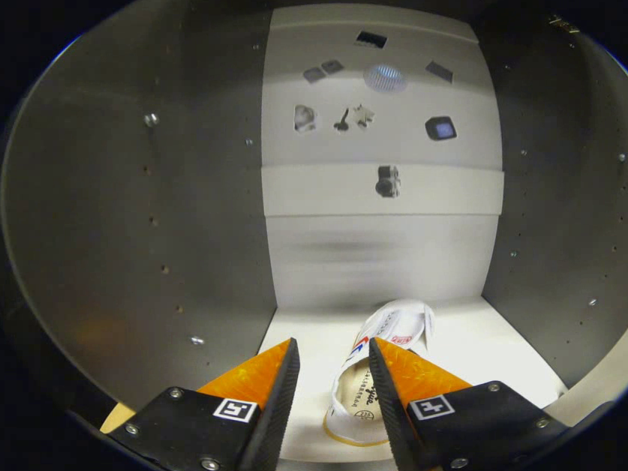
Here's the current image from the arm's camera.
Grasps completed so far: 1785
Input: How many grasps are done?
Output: 1785 grasps
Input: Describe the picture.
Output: A gripper with two orange-and-black fingers reaches into a pale-floored compartment with dark side walls, where a white printed item lies on its side.
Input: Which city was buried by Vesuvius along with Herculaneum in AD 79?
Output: Pompeii was buried by that eruption.
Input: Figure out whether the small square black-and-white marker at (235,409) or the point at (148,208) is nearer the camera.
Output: The small square black-and-white marker
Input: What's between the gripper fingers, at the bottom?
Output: It's a white, curved item with printing on it, lying on the pale floor.
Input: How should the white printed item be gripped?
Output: Close the fingers gently around its sides, as it looks light and could crumple.
